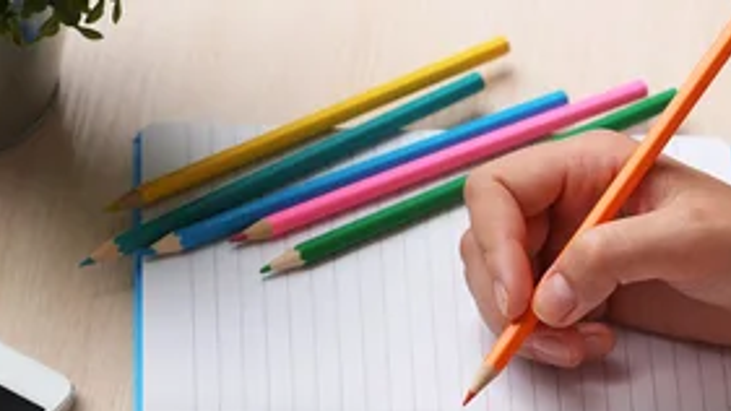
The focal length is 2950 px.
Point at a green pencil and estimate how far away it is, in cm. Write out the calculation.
Location: (433, 198)
Edges: (261, 271), (672, 94)
Span in pixels = sqrt((672 - 261)**2 + (271 - 94)**2) = 447 px
Actual span ~ 16.2 cm
Depth = focal length * actual span / span in pixels = 2950 * 16.2 / 447 = 106.9 cm
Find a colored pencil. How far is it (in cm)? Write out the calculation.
Location: (355, 175)
Edges: (157, 248), (568, 97)
Span in pixels = sqrt((568 - 157)**2 + (248 - 97)**2) = 438 px
Actual span ~ 15.7 cm
Depth = focal length * actual span / span in pixels = 2950 * 15.7 / 438 = 105.7 cm
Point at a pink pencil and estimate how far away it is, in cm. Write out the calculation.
Location: (438, 165)
Edges: (235, 238), (646, 87)
Span in pixels = sqrt((646 - 235)**2 + (238 - 87)**2) = 438 px
Actual span ~ 16.0 cm
Depth = focal length * actual span / span in pixels = 2950 * 16.0 / 438 = 107.8 cm
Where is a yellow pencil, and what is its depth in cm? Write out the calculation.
Location: (303, 131)
Edges: (110, 209), (505, 42)
Span in pixels = sqrt((505 - 110)**2 + (209 - 42)**2) = 429 px
Actual span ~ 15.6 cm
Depth = focal length * actual span / span in pixels = 2950 * 15.6 / 429 = 107.3 cm
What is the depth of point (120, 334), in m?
1.04
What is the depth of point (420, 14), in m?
1.14
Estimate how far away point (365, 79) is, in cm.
111.5
